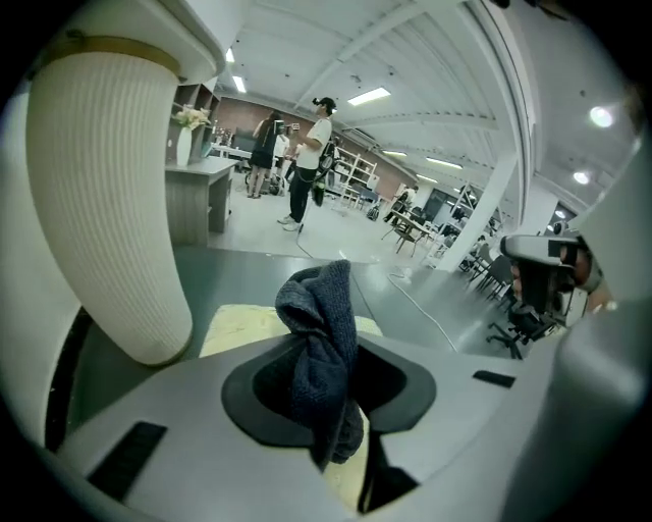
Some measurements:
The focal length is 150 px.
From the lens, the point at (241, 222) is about 1.75 m away.
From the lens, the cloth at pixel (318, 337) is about 0.08 m away.
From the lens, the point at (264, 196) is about 2.92 m away.
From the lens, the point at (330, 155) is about 1.63 m away.
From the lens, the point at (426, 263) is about 2.91 m away.
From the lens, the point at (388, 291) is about 1.13 m away.
